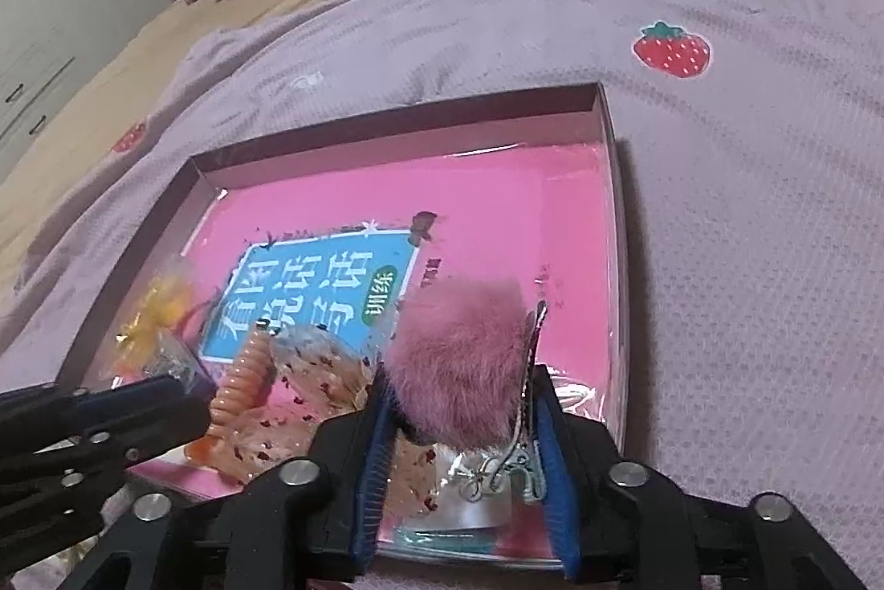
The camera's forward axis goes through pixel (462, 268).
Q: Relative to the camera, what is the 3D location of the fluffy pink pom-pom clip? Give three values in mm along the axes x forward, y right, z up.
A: (100, 0, -19)
